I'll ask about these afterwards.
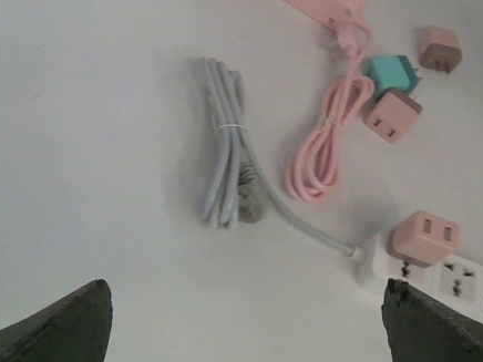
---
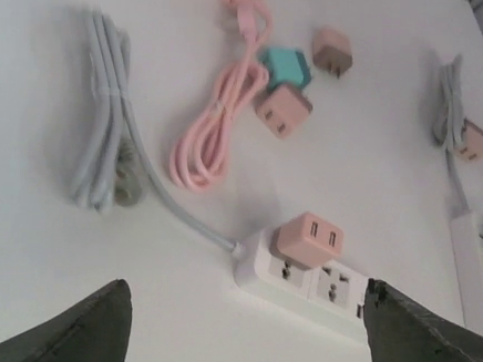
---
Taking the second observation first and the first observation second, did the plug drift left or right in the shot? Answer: right
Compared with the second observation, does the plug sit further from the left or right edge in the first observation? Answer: left
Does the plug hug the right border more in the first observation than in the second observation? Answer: yes
